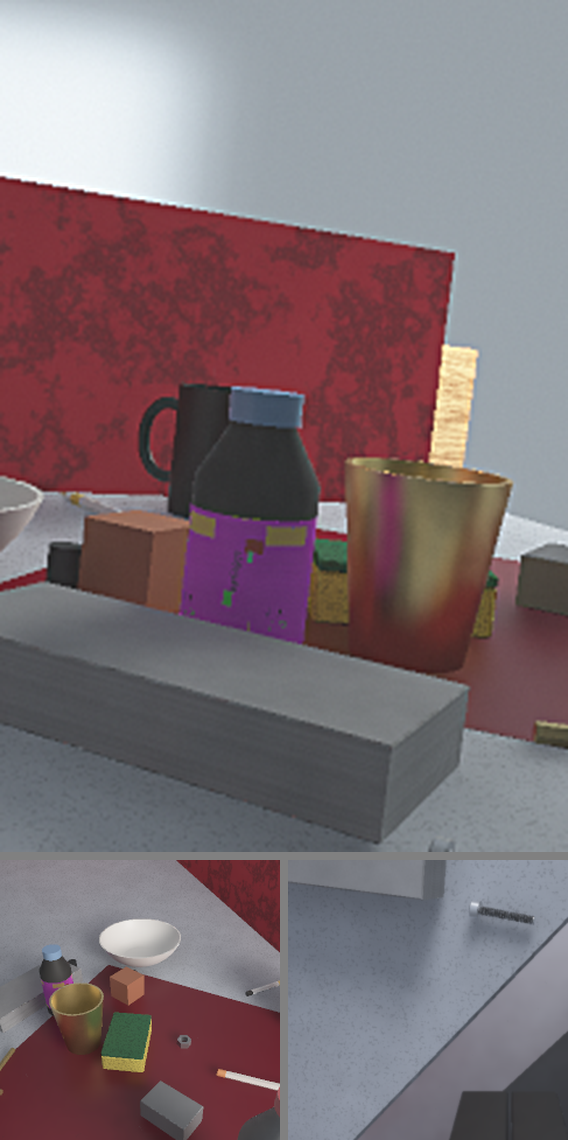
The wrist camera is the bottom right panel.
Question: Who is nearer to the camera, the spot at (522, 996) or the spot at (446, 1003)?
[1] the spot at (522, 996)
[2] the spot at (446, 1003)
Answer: 2

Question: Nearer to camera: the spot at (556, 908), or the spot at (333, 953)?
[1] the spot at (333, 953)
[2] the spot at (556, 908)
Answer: 2

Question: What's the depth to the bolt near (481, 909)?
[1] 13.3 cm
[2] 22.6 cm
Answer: 2

